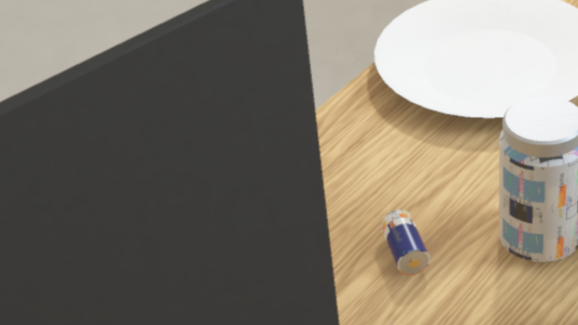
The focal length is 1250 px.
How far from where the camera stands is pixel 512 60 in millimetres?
1171

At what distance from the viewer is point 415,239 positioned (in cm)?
95.5

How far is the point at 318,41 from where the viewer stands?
2897 millimetres

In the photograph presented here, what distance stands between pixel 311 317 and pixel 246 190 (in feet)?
0.352

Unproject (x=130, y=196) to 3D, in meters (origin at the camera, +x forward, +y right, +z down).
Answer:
(0.539, -0.068, 0.015)

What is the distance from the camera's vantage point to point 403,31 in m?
1.205

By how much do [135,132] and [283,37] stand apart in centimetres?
8.1

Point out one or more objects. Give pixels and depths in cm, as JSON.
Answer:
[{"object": "plate", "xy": [490, 51], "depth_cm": 118.6}, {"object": "battery", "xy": [405, 243], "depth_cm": 95.2}]

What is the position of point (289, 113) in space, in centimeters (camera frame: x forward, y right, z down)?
(58.0, 0.0, -2.3)

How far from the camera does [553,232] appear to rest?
0.930 metres

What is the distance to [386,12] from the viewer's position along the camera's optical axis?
116.83 inches

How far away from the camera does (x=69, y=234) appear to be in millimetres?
526

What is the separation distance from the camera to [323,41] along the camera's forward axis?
2895 millimetres
